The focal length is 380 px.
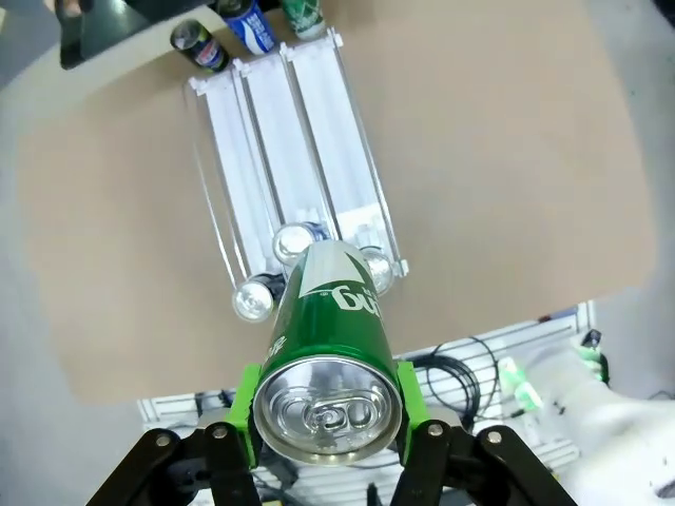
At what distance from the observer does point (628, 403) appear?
16.97 inches

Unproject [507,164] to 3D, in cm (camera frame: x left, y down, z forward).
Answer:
(-25.7, -14.8, 53.0)

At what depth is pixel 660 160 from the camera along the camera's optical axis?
127.8 centimetres

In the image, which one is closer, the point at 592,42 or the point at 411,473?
the point at 411,473

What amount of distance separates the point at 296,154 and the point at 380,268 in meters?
0.238

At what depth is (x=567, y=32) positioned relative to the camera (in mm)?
489

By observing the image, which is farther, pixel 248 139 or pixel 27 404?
pixel 27 404

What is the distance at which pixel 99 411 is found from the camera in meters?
1.679

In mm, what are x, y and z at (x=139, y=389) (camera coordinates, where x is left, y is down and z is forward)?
(377, 241, 637)

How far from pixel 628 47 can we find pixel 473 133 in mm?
1597

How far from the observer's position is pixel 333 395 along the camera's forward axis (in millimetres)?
115

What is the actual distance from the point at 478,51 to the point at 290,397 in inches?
23.38

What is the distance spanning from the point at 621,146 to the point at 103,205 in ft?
3.000

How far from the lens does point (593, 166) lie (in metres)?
0.515

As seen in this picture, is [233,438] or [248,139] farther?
[248,139]

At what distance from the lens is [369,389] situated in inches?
4.55

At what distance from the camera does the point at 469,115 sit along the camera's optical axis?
527mm
